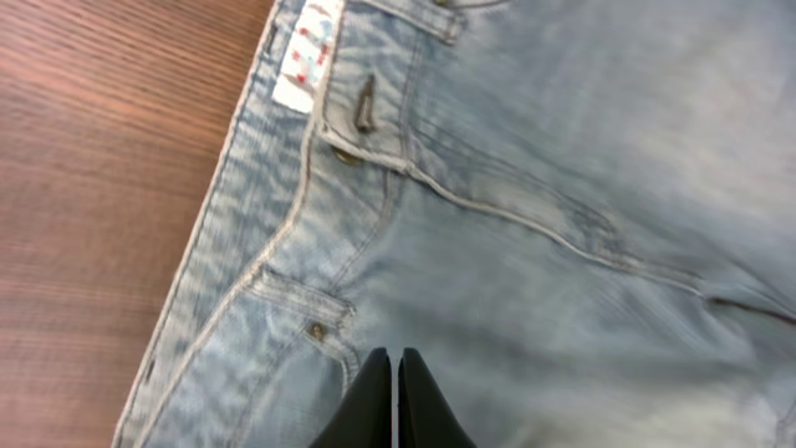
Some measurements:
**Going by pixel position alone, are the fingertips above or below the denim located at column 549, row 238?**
below

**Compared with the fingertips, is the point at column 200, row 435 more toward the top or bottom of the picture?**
bottom

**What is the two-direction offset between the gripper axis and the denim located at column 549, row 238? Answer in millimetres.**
88 mm to the right and 38 mm down

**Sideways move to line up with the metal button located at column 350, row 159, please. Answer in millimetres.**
22 mm to the left

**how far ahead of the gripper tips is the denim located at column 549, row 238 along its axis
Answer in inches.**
around 5.4 in

